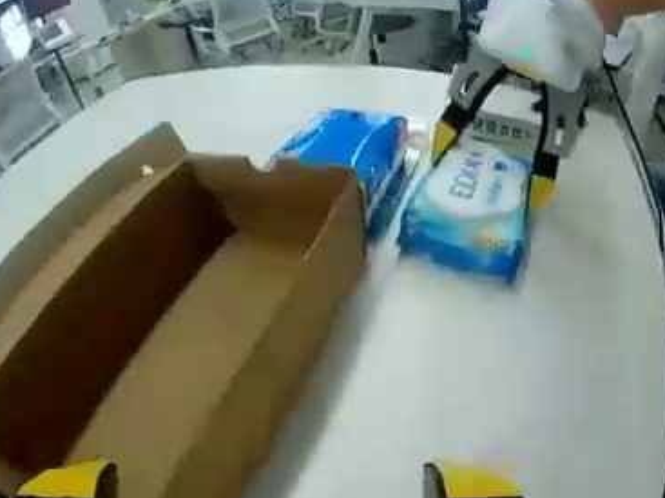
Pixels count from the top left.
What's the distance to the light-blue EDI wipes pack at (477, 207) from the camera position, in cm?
I'd say 26.6 cm.
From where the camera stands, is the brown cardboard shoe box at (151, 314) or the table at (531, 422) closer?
The table is closest.
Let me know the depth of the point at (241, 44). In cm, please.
It's roughly 261.4 cm from the lens.
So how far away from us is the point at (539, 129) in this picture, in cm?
Depth: 35.4 cm.
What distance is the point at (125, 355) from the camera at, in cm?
26.2 cm or so.
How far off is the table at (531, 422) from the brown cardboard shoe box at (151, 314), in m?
Best guess: 0.299 m.
